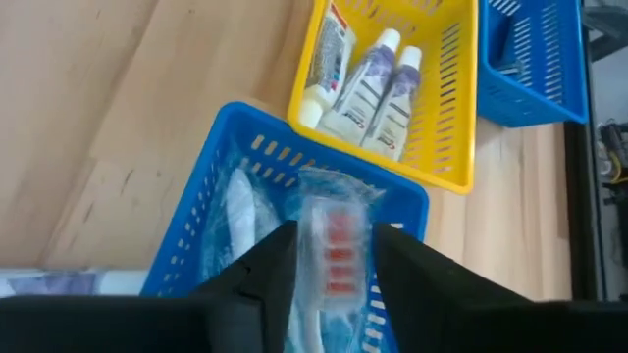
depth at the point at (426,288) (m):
0.067
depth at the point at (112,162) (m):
0.162
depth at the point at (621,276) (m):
0.301
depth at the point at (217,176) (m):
0.141
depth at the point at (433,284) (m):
0.065
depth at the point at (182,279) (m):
0.128
